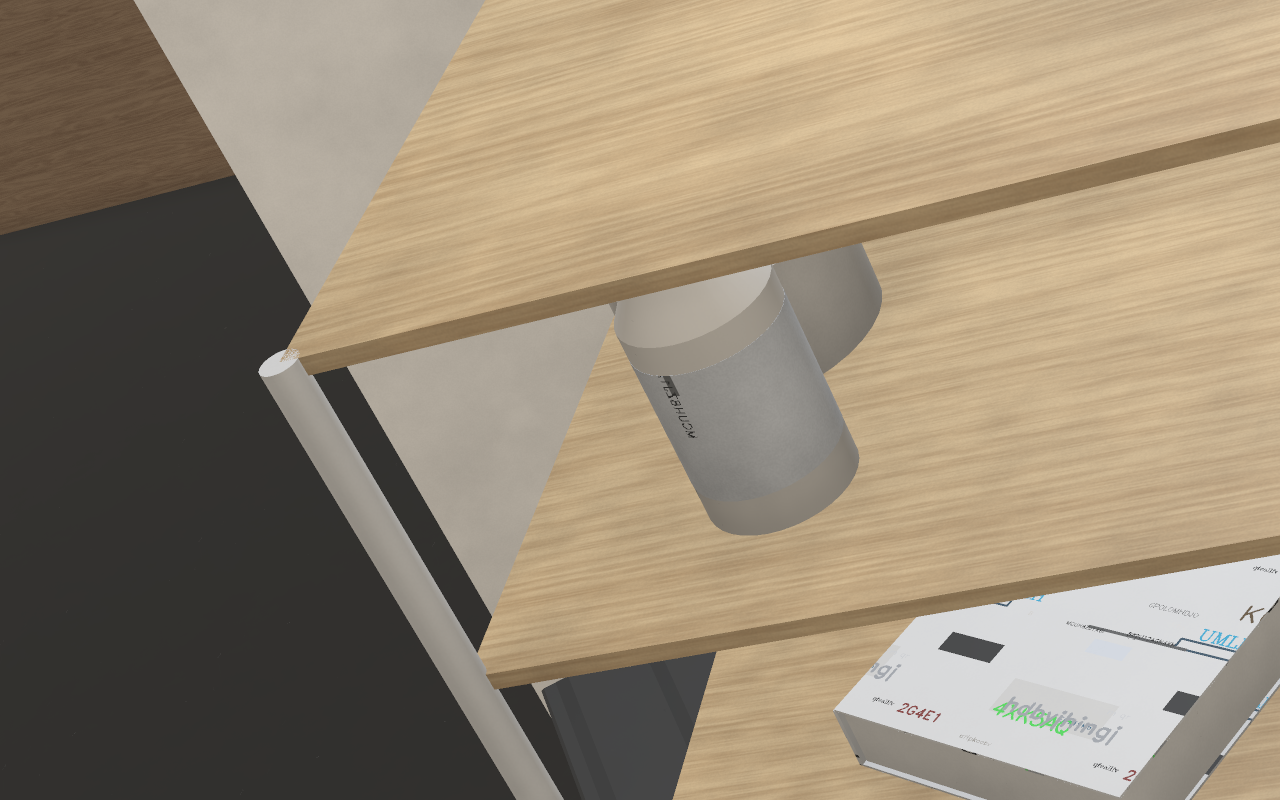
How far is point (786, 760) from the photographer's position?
3.099 ft

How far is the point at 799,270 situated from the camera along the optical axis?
0.876m

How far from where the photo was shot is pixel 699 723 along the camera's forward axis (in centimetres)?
98.4

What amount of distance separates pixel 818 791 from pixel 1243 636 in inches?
6.62

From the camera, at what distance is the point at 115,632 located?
3159 millimetres

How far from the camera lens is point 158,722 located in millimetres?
2946

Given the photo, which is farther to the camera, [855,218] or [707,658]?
[707,658]

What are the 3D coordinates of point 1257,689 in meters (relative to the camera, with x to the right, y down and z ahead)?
(0.211, 0.099, 0.861)

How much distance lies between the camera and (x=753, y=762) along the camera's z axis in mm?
951

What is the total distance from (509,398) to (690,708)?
192mm

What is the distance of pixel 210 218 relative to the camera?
4.133 m

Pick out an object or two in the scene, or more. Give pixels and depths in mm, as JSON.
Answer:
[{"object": "bottle", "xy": [740, 399], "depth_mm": 799}]

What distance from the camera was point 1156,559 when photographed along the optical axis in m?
0.736

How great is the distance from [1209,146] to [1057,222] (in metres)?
0.260

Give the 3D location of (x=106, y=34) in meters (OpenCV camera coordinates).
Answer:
(-0.875, -0.600, 4.134)

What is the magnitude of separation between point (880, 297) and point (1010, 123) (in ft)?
0.730

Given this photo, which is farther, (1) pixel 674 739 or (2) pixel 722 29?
(1) pixel 674 739

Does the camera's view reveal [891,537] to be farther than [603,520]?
No
